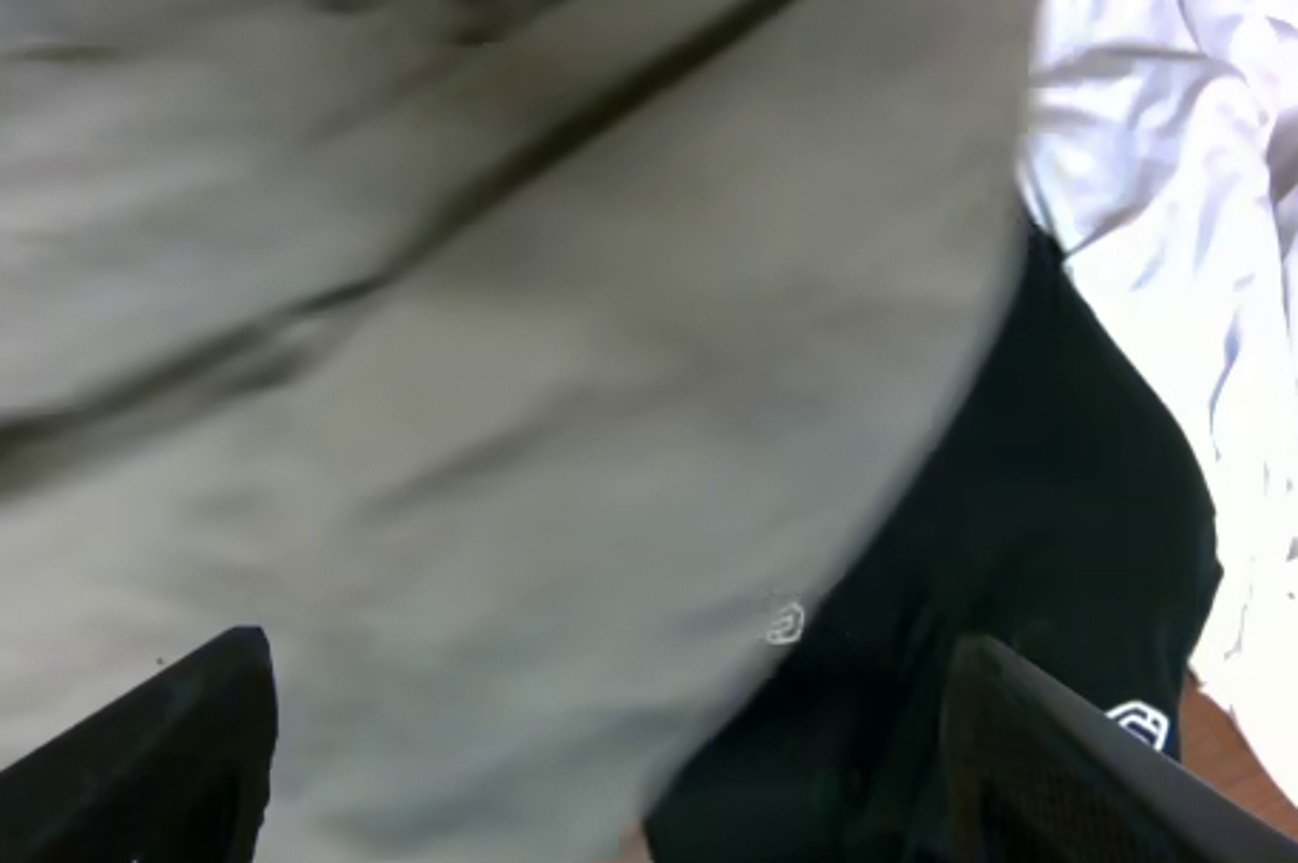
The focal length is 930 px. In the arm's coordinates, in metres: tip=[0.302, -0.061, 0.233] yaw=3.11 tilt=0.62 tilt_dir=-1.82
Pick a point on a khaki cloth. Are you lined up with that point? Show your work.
Khaki cloth: pixel (339, 347)
Where the gripper would land if it went straight down: (511, 579)
Gap right in the image ≈ -0.064 m
Gap up in the image ≈ 0.081 m
Image right, in the arm's axes = (cos(yaw), sin(yaw)) = (cos(3.11), sin(3.11)) = (-1.000, 0.032)
Image up, in the arm's axes = (-sin(yaw), cos(yaw)) = (-0.032, -1.000)
Move = gap right × image right + gap up × image up = -0.064 × (-1.000, 0.032) + 0.081 × (-0.032, -1.000) = (0.061, -0.083) m
New position = tip + move = (0.302, -0.061) + (0.061, -0.083) = (0.363, -0.144) m
Length of the move = √(0.061² + (-0.083)²) = 0.103 m
Lined up (within 0.02 m)? 0.103 ≥ 0.02, so no
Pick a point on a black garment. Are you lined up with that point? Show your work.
Black garment: pixel (1046, 603)
Where the gripper would land if it went straight down: (511, 579)
Gap right in the image ≈ 0.164 m
Gap up in the image ≈ -0.004 m
Image right, in the arm's axes = (cos(yaw), sin(yaw)) = (cos(3.11), sin(3.11)) = (-1.000, 0.032)
Image up, in the arm's axes = (-sin(yaw), cos(yaw)) = (-0.032, -1.000)
Move = gap right × image right + gap up × image up = 0.164 × (-1.000, 0.032) + (-0.004) × (-0.032, -1.000) = (-0.164, 0.009) m
New position = tip + move = (0.302, -0.061) + (-0.164, 0.009) = (0.138, -0.052) m
Length of the move = √((-0.164)² + 0.009²) = 0.164 m
Lined up (within 0.02 m)? 0.164 ≥ 0.02, so no
